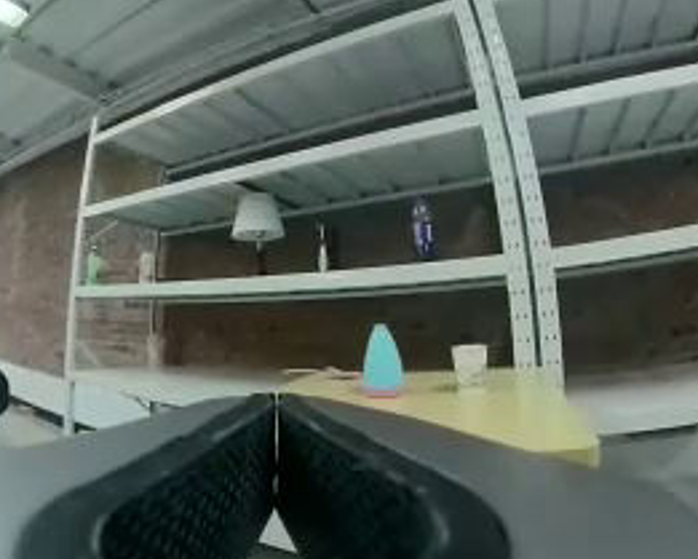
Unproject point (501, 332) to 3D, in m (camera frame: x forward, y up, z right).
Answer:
(1.644, -0.224, 0.612)

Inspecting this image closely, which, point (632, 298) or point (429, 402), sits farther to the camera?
point (632, 298)

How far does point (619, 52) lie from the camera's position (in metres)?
1.418

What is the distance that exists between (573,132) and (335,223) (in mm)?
1106

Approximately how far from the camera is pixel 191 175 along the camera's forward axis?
2.301 meters

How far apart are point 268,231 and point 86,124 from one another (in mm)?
2494

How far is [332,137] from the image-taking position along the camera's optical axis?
1.957m

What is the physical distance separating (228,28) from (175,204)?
5.026 feet

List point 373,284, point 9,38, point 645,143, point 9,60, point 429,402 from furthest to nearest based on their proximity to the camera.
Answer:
1. point 9,60
2. point 9,38
3. point 645,143
4. point 373,284
5. point 429,402

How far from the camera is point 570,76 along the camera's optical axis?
5.074 feet

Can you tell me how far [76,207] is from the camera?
9.119ft

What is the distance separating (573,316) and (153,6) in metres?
2.859

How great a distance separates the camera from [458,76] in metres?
1.579

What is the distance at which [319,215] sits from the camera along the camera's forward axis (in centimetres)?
198.3

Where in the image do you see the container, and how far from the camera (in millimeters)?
(386, 365), 827 millimeters

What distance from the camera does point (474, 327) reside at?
5.533ft

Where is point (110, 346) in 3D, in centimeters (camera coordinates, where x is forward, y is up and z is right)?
(247.3, -50.6, -157.3)

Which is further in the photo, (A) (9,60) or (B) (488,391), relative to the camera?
(A) (9,60)
